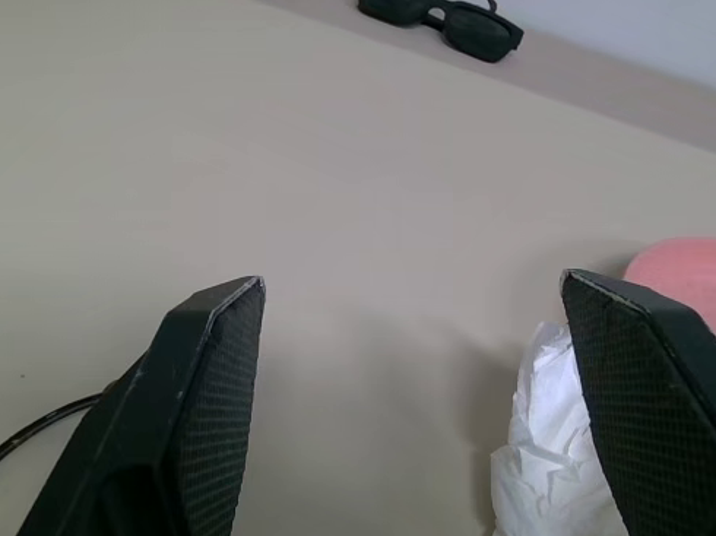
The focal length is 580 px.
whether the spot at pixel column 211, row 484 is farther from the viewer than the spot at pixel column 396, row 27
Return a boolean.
false
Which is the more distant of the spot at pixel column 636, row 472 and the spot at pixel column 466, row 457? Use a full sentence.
Between the spot at pixel column 636, row 472 and the spot at pixel column 466, row 457, the object deeper in the scene is the spot at pixel column 466, row 457.
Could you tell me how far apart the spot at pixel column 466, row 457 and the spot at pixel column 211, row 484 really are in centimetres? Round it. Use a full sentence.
The distance separating the spot at pixel column 466, row 457 and the spot at pixel column 211, row 484 is roughly 10 cm.
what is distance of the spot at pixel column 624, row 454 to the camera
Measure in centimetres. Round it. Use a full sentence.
The spot at pixel column 624, row 454 appears at a camera distance of 8 cm.
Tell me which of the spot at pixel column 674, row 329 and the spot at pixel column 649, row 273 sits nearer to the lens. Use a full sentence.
Of the spot at pixel column 674, row 329 and the spot at pixel column 649, row 273, the camera is closer to the spot at pixel column 674, row 329.
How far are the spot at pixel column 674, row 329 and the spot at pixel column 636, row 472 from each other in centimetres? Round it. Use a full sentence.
The estimated distance from the spot at pixel column 636, row 472 to the spot at pixel column 674, row 329 is 2 cm.
